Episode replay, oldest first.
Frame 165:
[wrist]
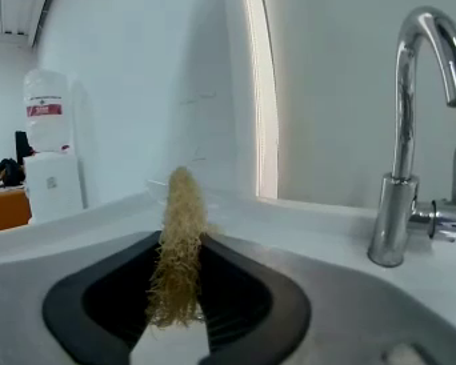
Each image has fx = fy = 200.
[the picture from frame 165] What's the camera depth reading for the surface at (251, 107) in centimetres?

41.4

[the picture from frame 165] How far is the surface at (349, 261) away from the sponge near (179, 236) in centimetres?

25.2

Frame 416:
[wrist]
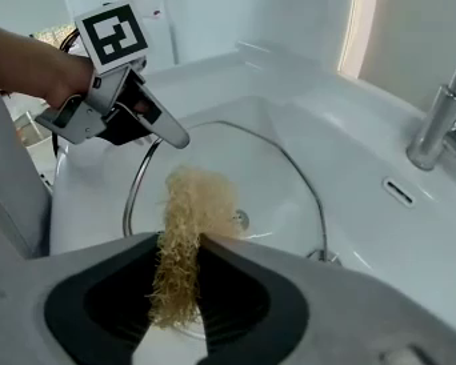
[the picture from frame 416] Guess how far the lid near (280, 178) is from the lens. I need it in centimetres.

40.0

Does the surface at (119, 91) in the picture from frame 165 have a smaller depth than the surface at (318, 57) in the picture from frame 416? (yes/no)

No.

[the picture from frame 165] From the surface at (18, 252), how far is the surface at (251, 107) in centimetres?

52.0

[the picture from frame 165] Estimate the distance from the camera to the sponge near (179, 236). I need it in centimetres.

9.9

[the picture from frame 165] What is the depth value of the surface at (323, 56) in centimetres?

36.5

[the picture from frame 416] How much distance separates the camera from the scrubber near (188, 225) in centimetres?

10.6

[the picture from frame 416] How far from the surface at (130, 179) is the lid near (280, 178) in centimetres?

27.5

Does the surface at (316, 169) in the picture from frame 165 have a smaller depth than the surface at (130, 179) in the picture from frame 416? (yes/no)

No.

